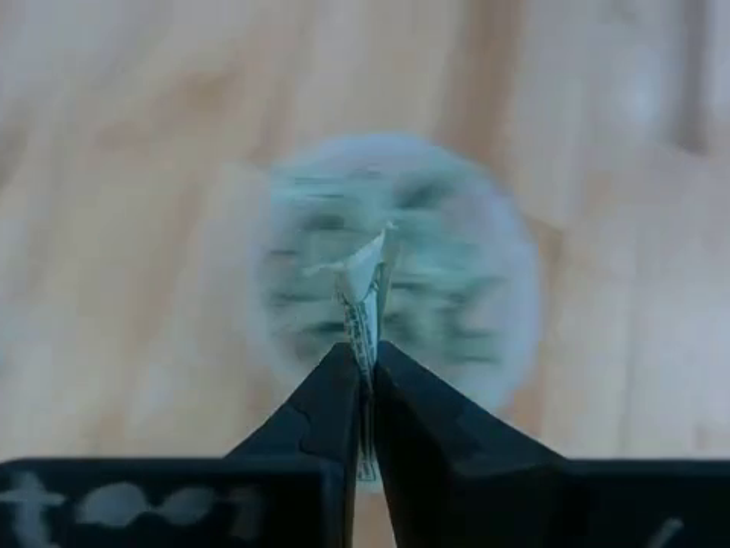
I wonder if the point at 449,515 is further away from the camera than the point at 271,308. True or false? Answer: False
